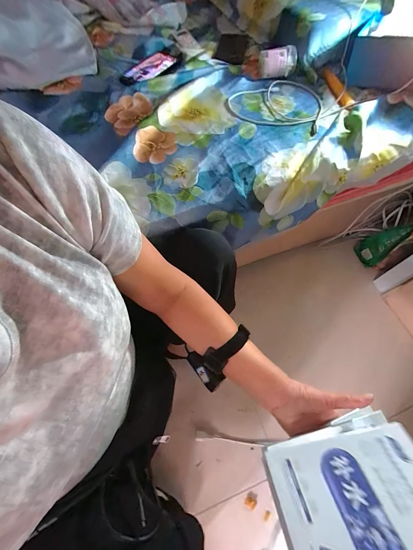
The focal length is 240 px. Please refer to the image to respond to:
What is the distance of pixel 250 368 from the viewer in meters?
0.357

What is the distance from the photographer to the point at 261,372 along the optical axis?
1.166ft

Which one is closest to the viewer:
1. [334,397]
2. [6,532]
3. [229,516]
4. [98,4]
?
[6,532]

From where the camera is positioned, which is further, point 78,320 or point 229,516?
point 229,516

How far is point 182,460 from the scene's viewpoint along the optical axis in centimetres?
65.3

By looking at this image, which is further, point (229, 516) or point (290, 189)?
point (229, 516)

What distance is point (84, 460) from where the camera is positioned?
11.47 inches

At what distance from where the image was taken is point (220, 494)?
0.623 m

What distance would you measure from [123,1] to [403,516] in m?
1.249

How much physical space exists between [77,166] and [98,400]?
8.04 inches

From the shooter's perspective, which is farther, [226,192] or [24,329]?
[226,192]

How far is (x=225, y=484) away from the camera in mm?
631

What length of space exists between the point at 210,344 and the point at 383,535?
0.254 metres

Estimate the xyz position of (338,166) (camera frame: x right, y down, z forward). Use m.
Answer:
(0.267, -0.219, 0.490)

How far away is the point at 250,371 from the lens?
0.356 m

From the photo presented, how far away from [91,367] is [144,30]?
0.924m

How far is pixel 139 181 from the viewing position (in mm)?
468

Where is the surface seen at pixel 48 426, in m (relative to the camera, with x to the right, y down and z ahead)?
(-0.122, 0.118, 0.187)

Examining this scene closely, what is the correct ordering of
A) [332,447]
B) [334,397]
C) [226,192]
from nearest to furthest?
1. [332,447]
2. [334,397]
3. [226,192]

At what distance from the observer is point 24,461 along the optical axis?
171 mm

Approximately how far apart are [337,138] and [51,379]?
2.000 feet

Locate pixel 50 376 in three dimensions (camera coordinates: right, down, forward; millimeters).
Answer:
(-121, 78, 187)

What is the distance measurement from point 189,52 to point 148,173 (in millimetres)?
427
